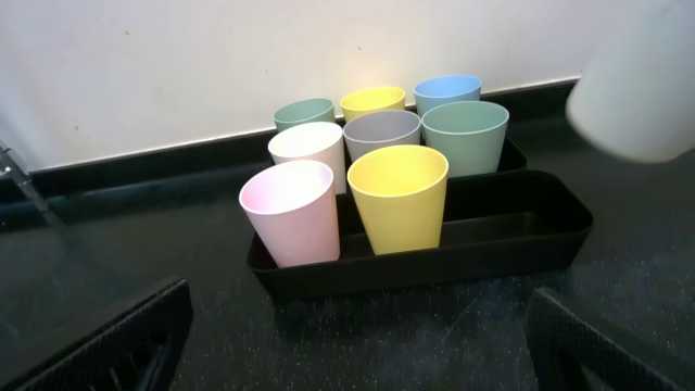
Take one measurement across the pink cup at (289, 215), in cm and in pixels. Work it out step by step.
Actual size ≈ 8.8 cm
Endpoints: (283, 164), (295, 265)
Size in pixels = √((295 − 283)² + (265 − 164)²) = 102 px
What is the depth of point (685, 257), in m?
0.258
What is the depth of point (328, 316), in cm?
27.9
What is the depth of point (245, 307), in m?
0.305
